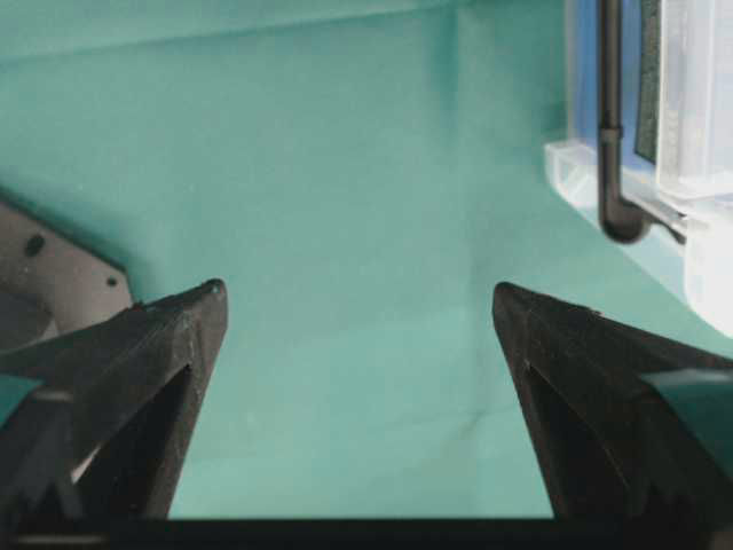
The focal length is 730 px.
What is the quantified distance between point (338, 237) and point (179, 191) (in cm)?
8.8

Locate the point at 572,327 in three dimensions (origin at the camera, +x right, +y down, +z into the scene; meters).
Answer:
(0.038, 0.010, 0.128)

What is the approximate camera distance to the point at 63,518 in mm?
88

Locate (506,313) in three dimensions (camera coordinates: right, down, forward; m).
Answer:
(0.033, 0.009, 0.156)

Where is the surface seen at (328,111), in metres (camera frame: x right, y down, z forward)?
(-0.013, -0.081, 0.374)

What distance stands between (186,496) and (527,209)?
0.274 meters

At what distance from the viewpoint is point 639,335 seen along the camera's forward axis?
0.124 metres

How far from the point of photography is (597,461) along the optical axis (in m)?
0.129

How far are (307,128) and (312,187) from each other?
31mm

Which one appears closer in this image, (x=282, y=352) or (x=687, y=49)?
(x=687, y=49)

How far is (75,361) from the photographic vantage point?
108 millimetres

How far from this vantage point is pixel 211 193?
0.383 m

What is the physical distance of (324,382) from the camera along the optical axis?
0.438m

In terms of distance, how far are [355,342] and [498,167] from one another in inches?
5.09

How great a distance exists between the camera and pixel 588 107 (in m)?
0.373

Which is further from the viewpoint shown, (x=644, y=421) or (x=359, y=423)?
(x=359, y=423)

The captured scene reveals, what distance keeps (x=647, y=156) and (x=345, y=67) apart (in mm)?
152

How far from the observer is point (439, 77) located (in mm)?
375

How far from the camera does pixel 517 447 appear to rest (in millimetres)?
478

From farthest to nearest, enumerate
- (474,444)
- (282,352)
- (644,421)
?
(474,444), (282,352), (644,421)

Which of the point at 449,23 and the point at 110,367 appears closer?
the point at 110,367

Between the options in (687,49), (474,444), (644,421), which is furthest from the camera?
(474,444)

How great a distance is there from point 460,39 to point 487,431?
0.244 metres
